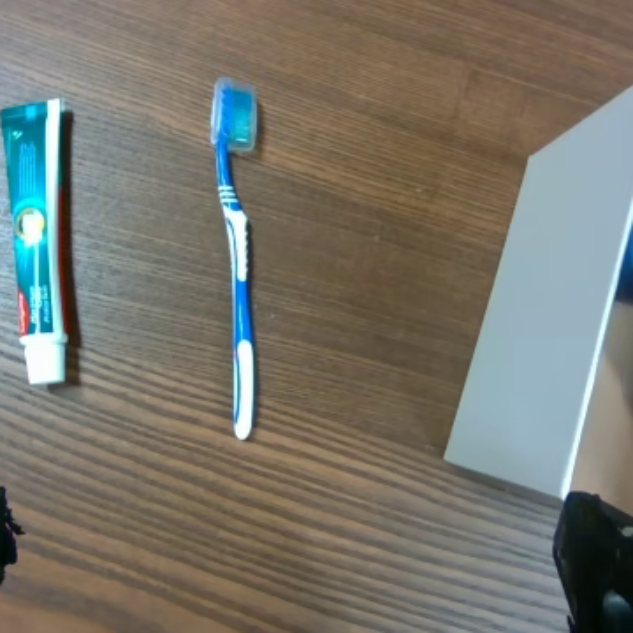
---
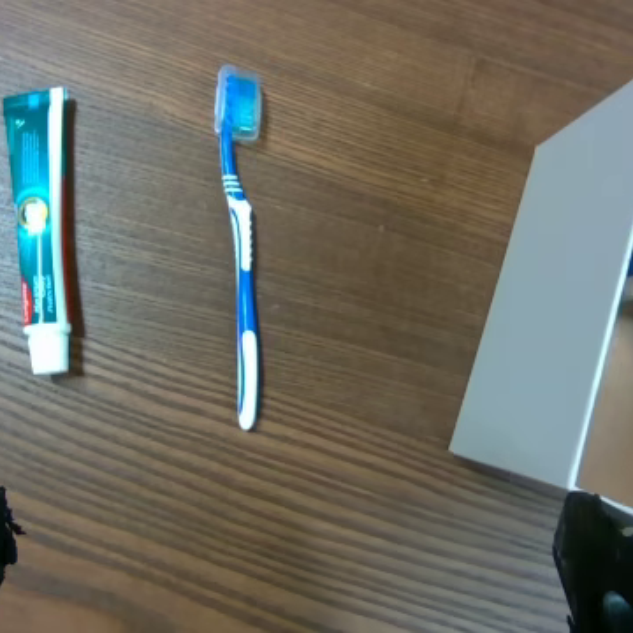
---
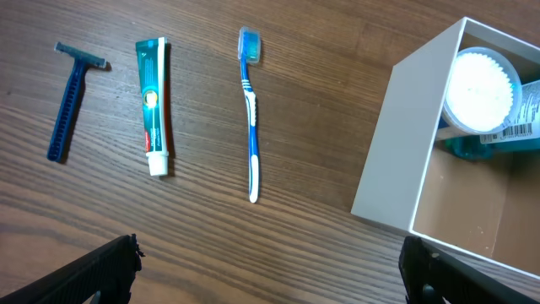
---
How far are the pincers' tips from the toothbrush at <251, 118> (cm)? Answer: 20.5 cm
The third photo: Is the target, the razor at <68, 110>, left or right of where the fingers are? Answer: left
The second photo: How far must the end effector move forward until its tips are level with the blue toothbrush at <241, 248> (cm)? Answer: 20.5 cm
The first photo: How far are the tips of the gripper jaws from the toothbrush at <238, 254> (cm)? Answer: 20.9 cm
